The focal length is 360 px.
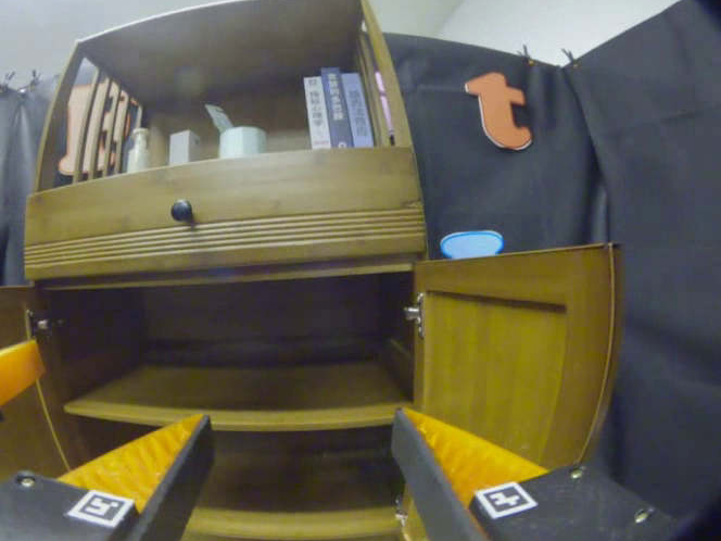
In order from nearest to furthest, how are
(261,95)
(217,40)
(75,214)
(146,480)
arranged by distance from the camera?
(146,480), (75,214), (217,40), (261,95)

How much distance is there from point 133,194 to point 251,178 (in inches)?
5.74

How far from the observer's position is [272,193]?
0.364m

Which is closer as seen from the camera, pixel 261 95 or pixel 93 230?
pixel 93 230

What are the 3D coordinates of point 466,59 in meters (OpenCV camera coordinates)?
(0.366, -0.736, 0.872)

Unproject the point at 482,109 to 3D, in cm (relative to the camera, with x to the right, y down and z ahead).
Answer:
(37.2, -51.8, 86.8)

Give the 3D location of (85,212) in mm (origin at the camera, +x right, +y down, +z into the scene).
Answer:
(-332, -85, 324)

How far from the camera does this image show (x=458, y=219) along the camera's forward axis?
85.0 cm

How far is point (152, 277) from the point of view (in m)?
0.347

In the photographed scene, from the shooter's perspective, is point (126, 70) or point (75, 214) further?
point (126, 70)

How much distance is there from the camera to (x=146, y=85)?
54.9 centimetres

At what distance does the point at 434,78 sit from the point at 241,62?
56.0cm

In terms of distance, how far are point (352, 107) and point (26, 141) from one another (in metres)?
0.810

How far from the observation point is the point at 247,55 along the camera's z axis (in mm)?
544

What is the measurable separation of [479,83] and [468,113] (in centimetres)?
14.6

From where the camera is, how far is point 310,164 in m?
0.371

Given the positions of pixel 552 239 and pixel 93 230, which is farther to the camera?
pixel 552 239

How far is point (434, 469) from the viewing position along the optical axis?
101 millimetres

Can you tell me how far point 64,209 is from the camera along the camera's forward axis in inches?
12.50

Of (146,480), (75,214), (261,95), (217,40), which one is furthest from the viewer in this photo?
(261,95)

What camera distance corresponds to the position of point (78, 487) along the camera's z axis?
57 mm

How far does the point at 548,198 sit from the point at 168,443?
1018mm

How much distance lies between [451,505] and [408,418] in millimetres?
64
